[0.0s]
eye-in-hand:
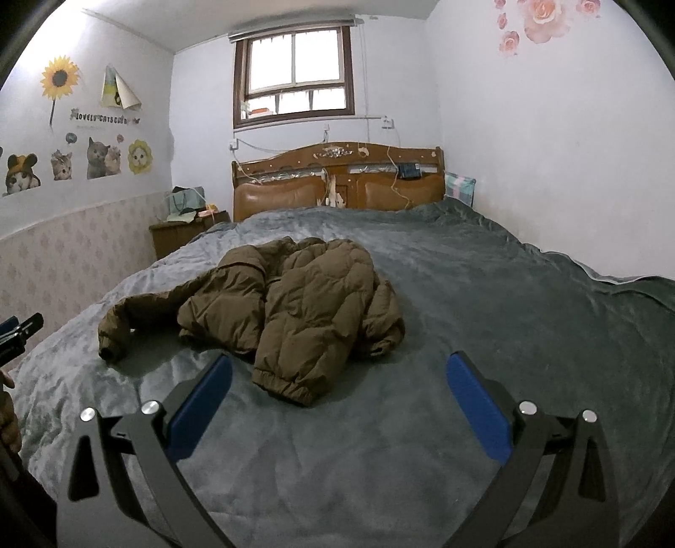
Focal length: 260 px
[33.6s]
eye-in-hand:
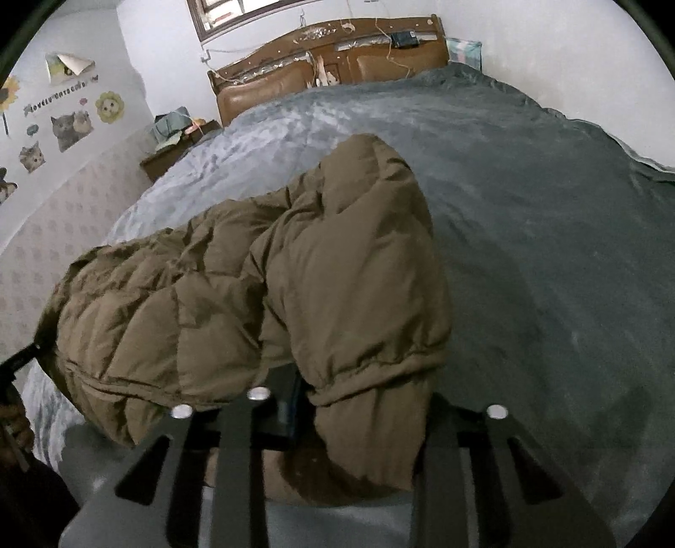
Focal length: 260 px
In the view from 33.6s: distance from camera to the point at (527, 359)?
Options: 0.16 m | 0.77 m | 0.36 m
0.16 m
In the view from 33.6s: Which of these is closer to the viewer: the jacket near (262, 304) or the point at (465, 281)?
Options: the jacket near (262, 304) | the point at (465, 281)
the jacket near (262, 304)
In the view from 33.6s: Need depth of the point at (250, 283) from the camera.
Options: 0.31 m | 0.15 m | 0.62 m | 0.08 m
0.15 m
